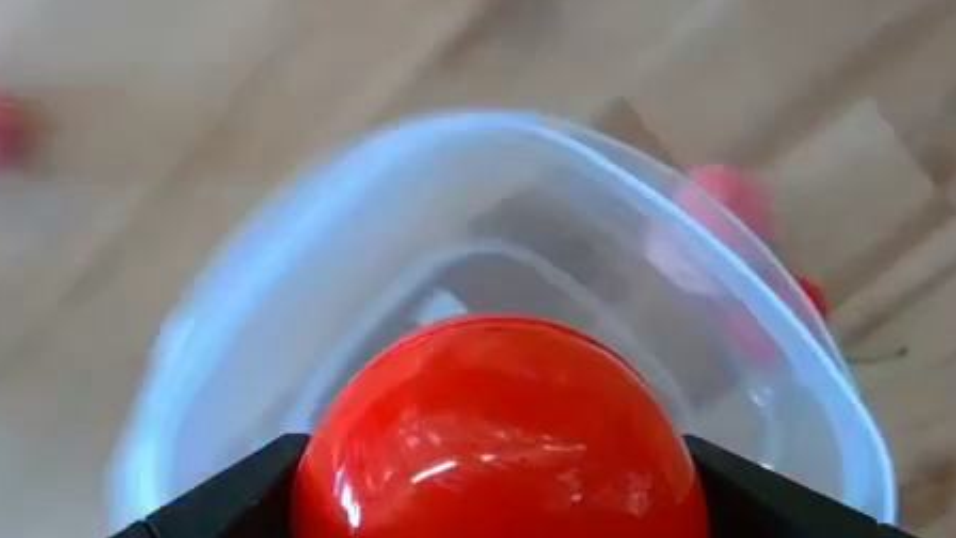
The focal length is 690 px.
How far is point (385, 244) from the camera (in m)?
0.207
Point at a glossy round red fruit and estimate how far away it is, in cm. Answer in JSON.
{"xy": [502, 517], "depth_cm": 7.8}
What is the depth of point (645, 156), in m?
0.196
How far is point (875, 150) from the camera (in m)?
0.191
